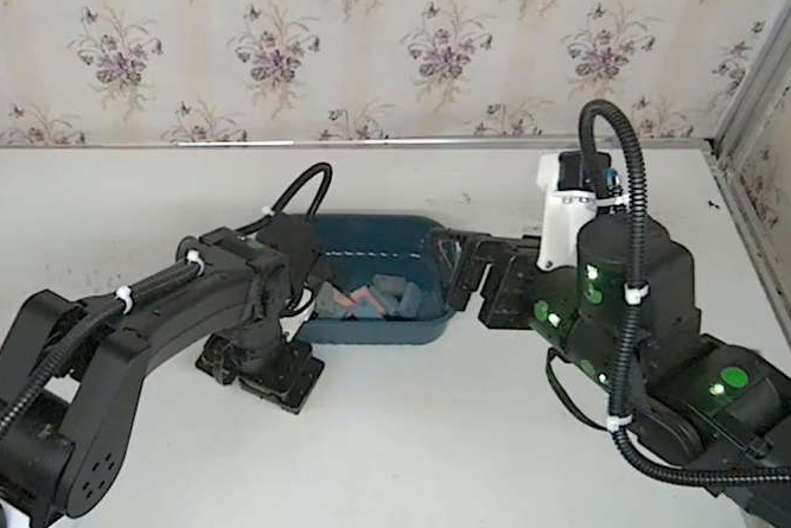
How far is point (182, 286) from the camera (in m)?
0.651
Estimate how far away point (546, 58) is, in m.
1.176
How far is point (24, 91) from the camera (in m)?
1.180
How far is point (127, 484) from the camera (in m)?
0.597
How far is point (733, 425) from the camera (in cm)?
50.8
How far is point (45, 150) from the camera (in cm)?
123.5
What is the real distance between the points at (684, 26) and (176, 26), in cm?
65.7
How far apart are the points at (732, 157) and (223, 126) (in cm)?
73.3
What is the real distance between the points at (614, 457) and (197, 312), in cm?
30.9
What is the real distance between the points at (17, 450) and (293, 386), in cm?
36.5
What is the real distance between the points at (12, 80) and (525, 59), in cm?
69.5
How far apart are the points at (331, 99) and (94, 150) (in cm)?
34.6
